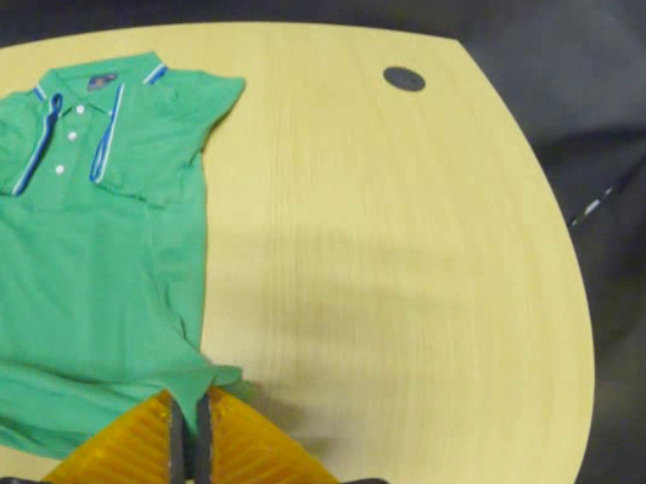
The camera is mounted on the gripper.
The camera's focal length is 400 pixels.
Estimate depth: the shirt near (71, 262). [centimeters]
25.4 cm.
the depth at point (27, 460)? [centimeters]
16.9 cm.
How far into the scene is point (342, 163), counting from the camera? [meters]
0.357 m.
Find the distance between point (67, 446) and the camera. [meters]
0.167 m.
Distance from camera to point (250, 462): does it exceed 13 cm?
No.
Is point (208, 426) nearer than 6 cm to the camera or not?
No.
